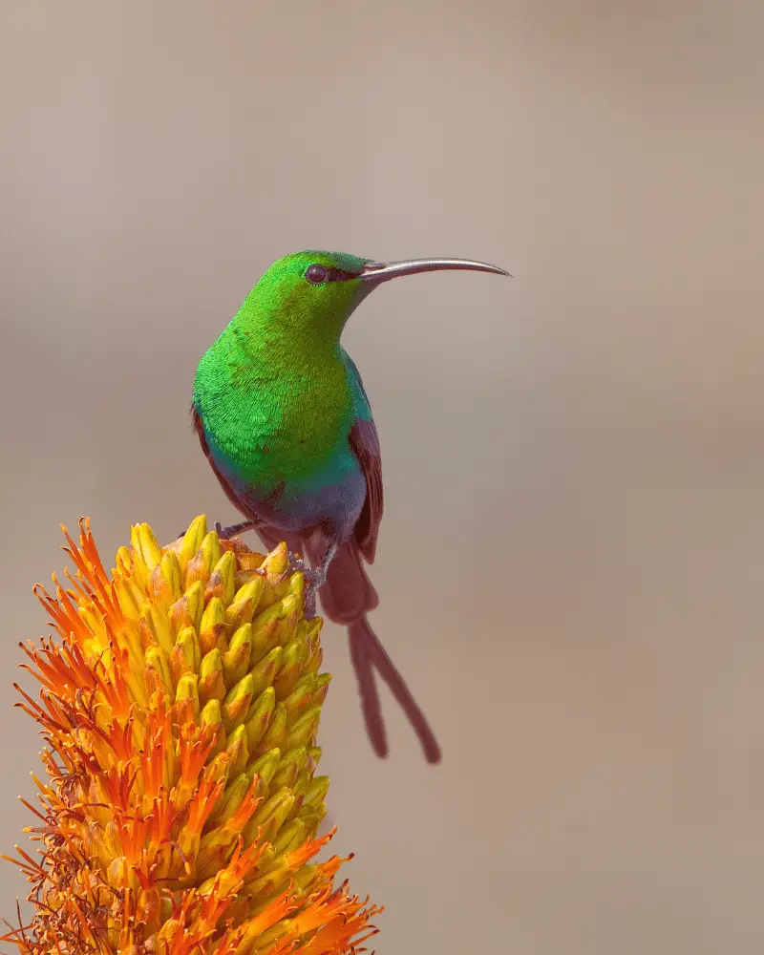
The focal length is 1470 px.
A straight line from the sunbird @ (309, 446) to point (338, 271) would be 40 millimeters long.
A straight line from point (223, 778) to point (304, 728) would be 20 millimeters long.
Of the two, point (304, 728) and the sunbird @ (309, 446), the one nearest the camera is point (304, 728).
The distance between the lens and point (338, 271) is 330 millimeters.
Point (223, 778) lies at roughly 265 millimeters from the camera.
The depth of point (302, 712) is 279 millimeters.
